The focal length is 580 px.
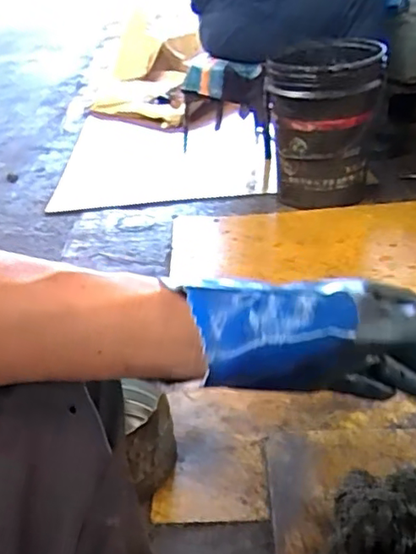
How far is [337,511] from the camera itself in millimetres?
767

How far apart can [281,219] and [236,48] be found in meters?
0.685

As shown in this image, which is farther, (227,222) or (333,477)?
(227,222)

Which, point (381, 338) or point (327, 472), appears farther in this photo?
point (327, 472)

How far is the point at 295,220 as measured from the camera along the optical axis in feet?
5.512

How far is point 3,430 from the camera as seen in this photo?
14.58 inches

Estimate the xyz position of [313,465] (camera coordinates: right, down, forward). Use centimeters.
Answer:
(16.8, 30.2, 89.0)

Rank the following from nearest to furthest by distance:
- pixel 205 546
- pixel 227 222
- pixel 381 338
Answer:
pixel 381 338 → pixel 205 546 → pixel 227 222

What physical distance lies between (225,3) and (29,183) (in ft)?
3.052

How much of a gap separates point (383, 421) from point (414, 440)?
60mm

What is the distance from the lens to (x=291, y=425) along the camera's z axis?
3.202 feet

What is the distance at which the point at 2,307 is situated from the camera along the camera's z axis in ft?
1.080

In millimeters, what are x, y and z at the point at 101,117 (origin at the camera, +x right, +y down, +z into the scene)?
(-512, -741, 2860)

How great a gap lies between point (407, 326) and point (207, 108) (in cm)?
208.5

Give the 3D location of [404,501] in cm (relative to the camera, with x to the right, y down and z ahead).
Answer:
(27.2, 31.2, 76.9)

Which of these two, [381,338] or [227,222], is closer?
[381,338]

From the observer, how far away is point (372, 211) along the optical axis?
165.4 centimetres

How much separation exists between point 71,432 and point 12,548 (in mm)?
89

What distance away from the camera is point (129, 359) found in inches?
13.93

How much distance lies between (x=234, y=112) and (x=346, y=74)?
81.6cm

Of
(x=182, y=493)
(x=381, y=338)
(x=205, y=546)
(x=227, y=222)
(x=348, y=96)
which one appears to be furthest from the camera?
(x=227, y=222)

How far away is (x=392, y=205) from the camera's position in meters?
1.674

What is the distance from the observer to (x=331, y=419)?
98.6cm
